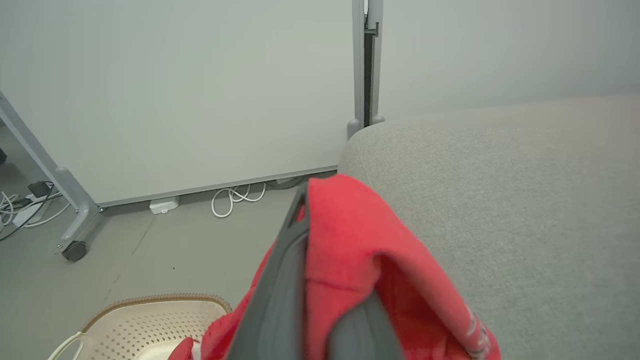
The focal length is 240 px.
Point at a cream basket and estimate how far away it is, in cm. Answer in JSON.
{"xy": [149, 320], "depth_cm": 47.1}
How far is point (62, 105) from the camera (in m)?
0.643
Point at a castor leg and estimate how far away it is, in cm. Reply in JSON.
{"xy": [75, 250], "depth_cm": 73.5}
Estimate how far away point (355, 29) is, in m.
0.620
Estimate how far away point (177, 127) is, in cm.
71.8
